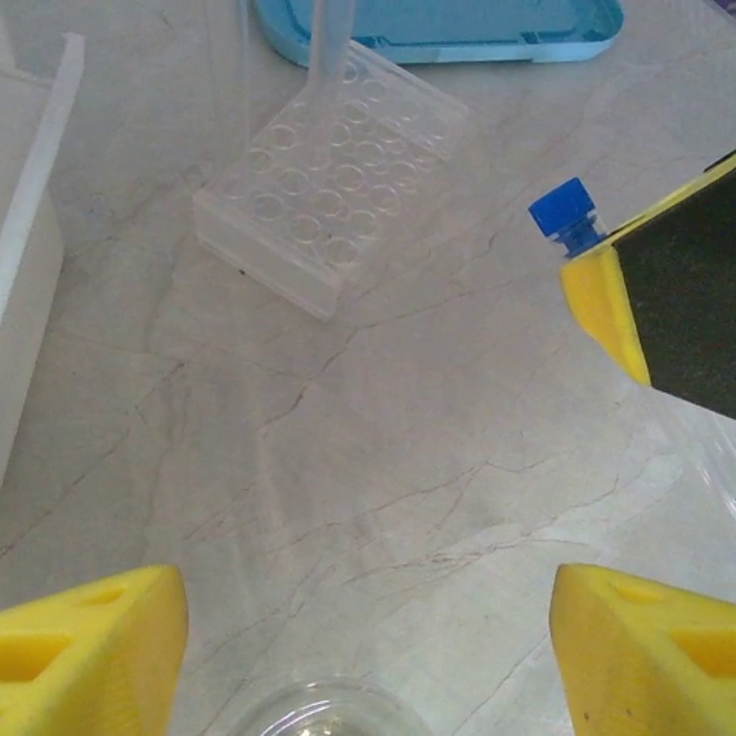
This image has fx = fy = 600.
how far is the blue lid at (414, 31) off the gripper centerline, left or right in centimetres?
Answer: Right 3.2 cm
How far past the fingertips, in the pointing direction, is the blue lid at (414, 31) in centimetres?
Answer: 35.9 cm
